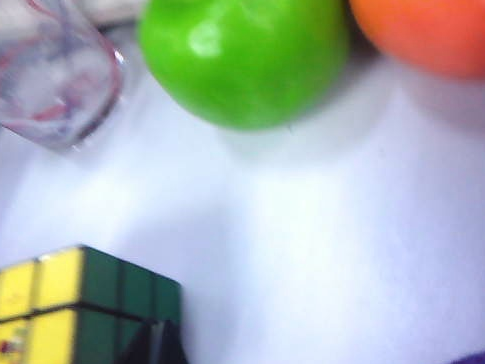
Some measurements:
* **side offset from the gripper to the cube at (48, 321):** left 3.7 cm
* **gripper-frame up/down to the green apple:** up 3.8 cm
* **lateral move to align with the green apple:** right 2.2 cm
* **the green apple forward offset from the jaw tips along the approach axis:** 8.4 cm
* **remaining TCP advance to the cube at (48, 321):** 2.8 cm
